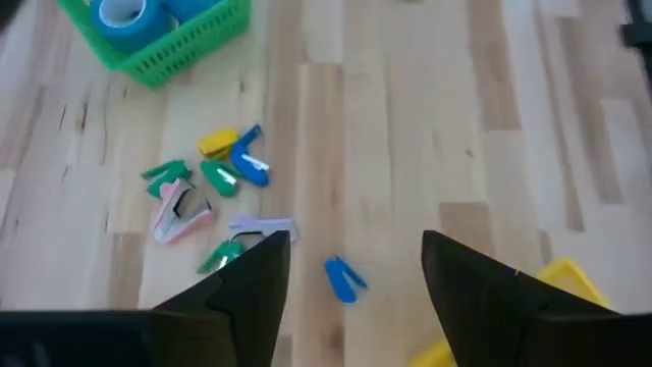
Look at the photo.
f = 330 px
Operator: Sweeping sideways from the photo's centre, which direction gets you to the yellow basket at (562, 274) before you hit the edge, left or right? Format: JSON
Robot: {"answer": "right"}
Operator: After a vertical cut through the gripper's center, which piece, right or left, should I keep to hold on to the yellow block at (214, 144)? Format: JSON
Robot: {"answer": "left"}
